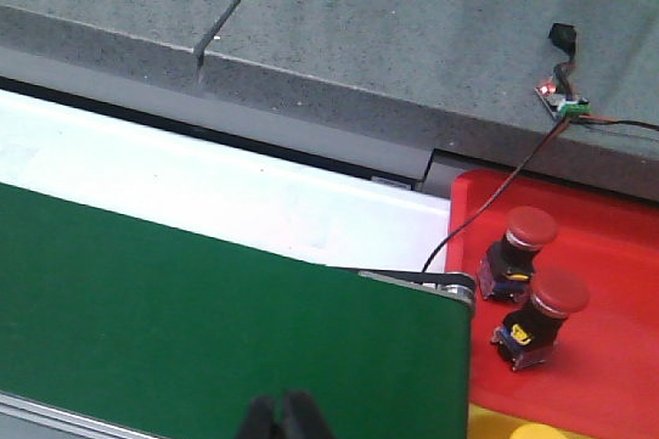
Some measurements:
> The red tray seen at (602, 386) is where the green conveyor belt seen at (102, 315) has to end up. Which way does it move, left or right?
Right.
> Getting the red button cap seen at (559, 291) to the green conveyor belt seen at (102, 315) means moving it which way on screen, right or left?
Left.
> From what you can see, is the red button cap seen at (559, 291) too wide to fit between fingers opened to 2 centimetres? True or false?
True.
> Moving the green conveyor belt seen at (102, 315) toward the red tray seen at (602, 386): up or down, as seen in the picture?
Down.
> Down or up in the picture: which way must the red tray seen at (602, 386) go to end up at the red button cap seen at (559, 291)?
Up.
